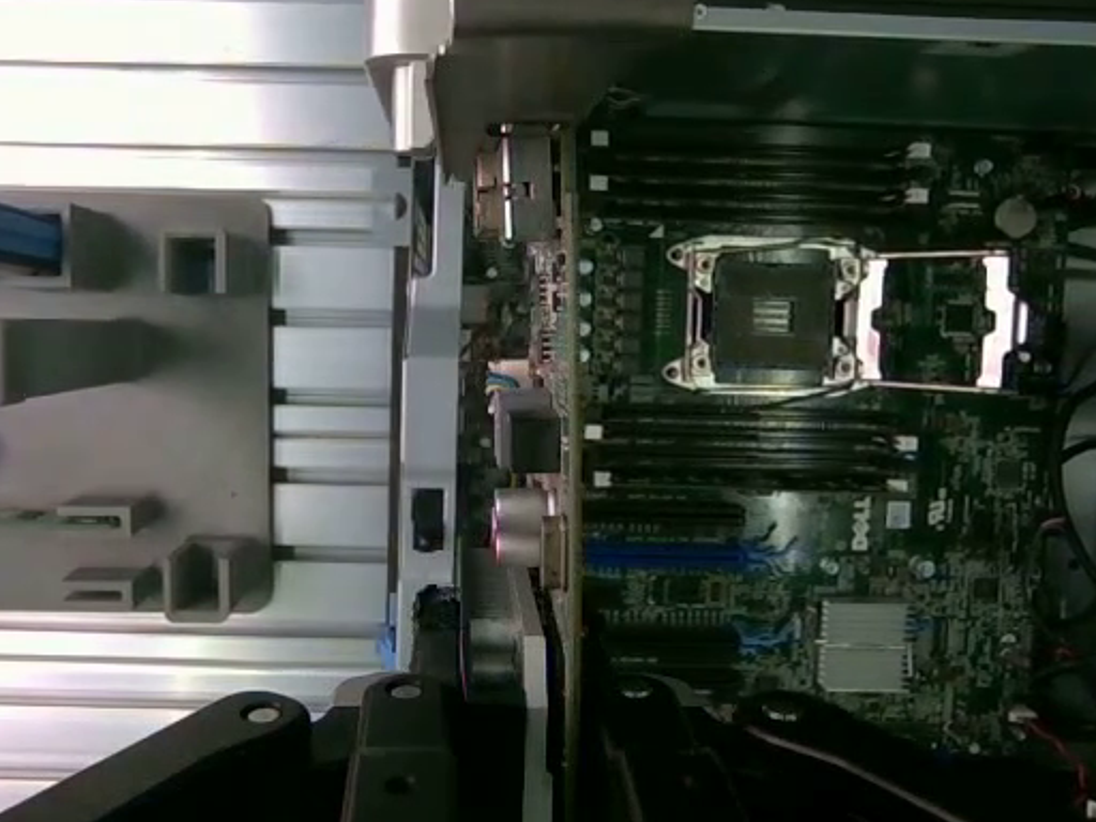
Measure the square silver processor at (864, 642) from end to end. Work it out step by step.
Real span: about 4.5 cm
Edges: (864, 602), (864, 692)
Span in the image = 692 - 602 = 90 px
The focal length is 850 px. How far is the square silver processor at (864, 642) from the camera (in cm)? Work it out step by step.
Distance from the camera = focal length * real span / span in the image = 850 * 4.5 / 90 = 42.5 cm
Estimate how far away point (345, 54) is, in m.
0.414
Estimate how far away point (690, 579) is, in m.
0.410
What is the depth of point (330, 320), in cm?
42.3
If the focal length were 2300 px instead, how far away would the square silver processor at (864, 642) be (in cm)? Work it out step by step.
Distance from the camera = focal length * real span / span in the image = 2300 * 4.5 / 90 = 115.0 cm
